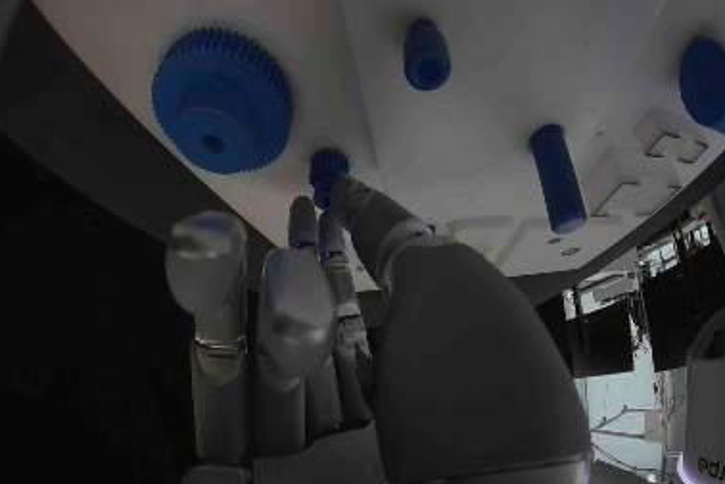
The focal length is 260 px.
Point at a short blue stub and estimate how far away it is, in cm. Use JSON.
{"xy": [428, 52], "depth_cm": 5.7}
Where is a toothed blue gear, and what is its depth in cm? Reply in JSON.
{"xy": [223, 96], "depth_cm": 7.1}
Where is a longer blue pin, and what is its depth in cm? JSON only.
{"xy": [557, 177], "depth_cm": 8.9}
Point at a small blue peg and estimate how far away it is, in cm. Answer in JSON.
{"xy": [328, 169], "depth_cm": 12.5}
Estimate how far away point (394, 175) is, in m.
0.127
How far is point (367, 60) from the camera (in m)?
0.071
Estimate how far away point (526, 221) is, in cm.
20.0
